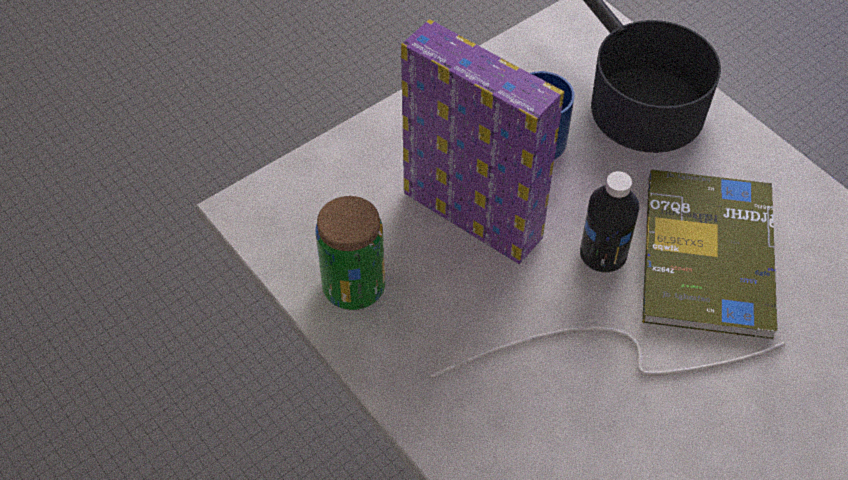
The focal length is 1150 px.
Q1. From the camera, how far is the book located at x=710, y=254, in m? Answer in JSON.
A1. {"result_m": 1.49}

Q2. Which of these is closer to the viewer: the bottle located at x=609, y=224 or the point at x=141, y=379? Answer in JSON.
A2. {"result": "bottle located at x=609, y=224"}

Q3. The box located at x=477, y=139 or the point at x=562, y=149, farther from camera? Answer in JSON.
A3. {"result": "point at x=562, y=149"}

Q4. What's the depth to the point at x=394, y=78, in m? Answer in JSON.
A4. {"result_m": 2.65}

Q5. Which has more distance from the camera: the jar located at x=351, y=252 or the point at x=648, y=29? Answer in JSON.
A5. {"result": "point at x=648, y=29"}

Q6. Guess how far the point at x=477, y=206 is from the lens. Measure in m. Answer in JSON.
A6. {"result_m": 1.47}

